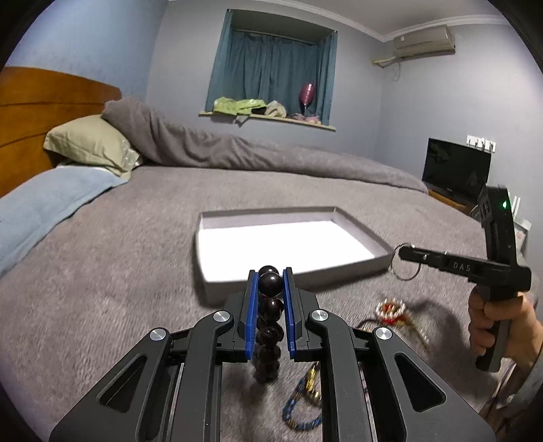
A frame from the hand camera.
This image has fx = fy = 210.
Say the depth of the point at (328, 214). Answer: That's 45.7 cm.
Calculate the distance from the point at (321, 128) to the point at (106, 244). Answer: I'd say 257.4 cm.
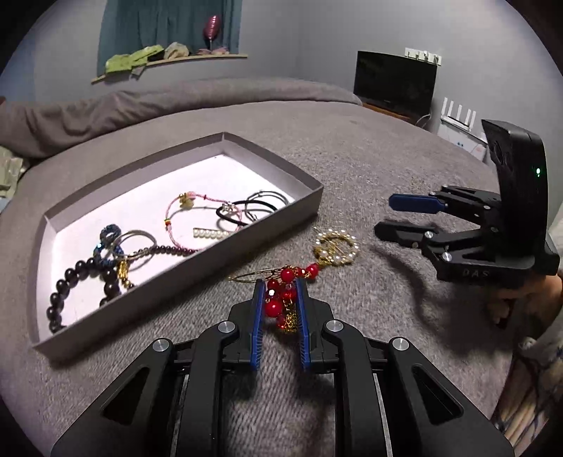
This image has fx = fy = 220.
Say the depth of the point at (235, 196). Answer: That's 23.4 cm.
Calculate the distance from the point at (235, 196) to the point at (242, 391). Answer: I'd say 19.1 cm.
